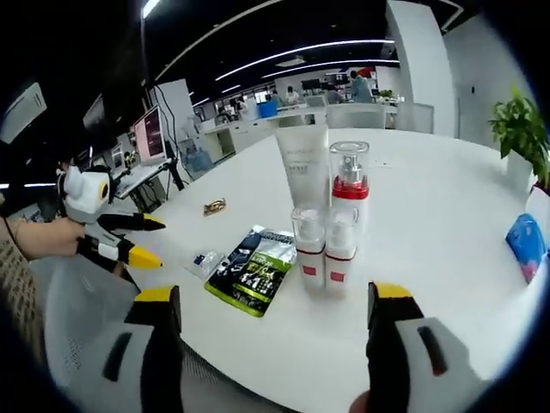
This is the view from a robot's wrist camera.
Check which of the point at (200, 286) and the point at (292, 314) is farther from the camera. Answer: The point at (200, 286).
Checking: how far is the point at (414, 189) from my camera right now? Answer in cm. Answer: 32.9cm.
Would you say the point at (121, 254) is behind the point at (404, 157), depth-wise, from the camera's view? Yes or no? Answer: No.
